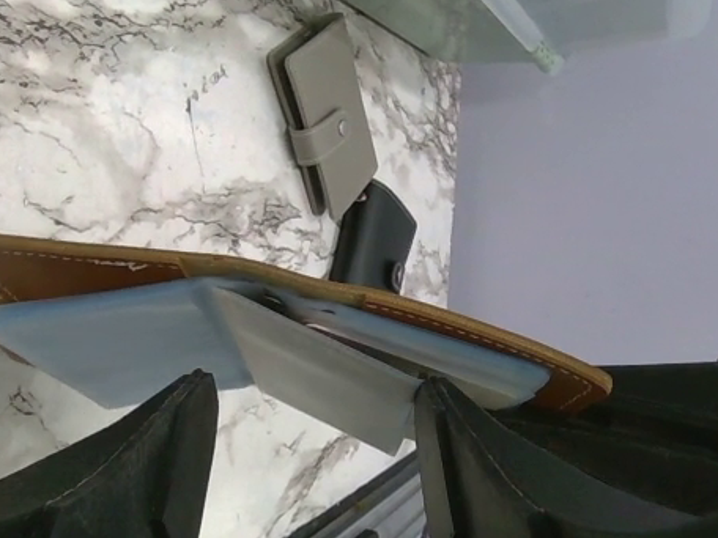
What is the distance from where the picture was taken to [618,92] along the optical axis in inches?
24.07

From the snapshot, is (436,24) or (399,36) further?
(399,36)

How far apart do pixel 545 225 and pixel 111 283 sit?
55.8 cm

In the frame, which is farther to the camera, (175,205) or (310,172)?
(310,172)

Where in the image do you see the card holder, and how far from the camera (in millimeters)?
(68, 266), 139 millimeters

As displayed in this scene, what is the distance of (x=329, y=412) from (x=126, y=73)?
167 millimetres

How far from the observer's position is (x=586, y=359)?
619 mm

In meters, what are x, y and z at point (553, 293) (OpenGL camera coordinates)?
(0.198, -0.026, -0.636)

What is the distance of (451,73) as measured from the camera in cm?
62.0

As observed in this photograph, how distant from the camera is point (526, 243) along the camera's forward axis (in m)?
0.65

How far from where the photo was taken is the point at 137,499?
0.299 feet

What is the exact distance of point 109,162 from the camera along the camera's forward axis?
251mm

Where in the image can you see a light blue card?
(99, 342)

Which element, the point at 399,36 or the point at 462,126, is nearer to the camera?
the point at 399,36

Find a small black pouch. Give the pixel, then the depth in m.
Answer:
(375,232), 0.434 m

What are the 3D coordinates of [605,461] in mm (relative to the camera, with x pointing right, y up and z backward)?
(58, -46, -144)

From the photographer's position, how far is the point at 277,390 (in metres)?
0.20

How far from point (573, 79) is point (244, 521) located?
0.52 meters

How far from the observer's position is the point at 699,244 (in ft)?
1.89

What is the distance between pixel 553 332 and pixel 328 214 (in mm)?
328

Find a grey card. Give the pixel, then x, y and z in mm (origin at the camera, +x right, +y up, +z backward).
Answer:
[320,381], at (-11, -32, -172)

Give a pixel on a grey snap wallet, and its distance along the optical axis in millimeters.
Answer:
[328, 110], 370 millimeters
